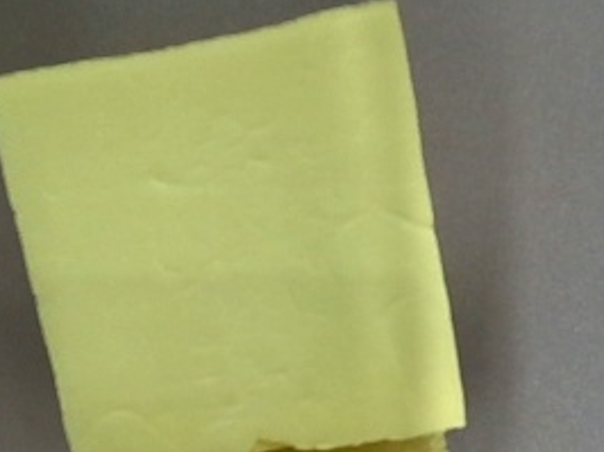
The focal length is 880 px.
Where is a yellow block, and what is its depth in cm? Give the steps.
Location: (221, 198)
Opposite edges: (190, 46), (270, 446)
Size in the image = √((270 − 190)² + (446 − 46)²) = 408 px
Real size ≈ 5.9 cm
Distance = focal length × real size / size in the image = 880 × 5.9 / 408 = 12.7 cm
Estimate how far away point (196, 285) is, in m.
0.129
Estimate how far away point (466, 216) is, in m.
0.183
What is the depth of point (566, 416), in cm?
18.6
